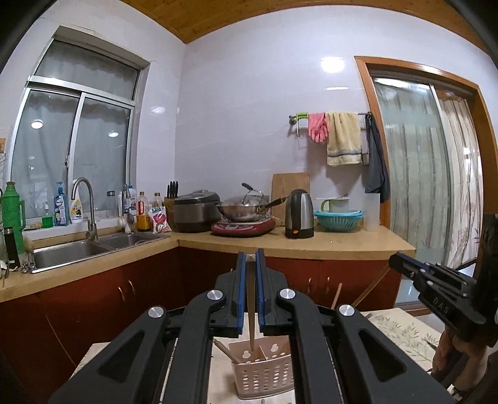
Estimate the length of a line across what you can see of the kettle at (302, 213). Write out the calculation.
True size: about 13.8 cm
Edge pixels: (285, 213), (313, 213)
Size in the image = 313 - 285 = 28 px
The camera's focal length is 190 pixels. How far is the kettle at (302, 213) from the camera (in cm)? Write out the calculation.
Depth = focal length * true size / size in the image = 190 * 13.8 / 28 = 93.6 cm
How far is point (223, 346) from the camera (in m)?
0.201
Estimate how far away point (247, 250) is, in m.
0.800
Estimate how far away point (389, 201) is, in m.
0.982
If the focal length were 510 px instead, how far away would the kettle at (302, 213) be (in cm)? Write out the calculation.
Depth = focal length * true size / size in the image = 510 * 13.8 / 28 = 251.4 cm
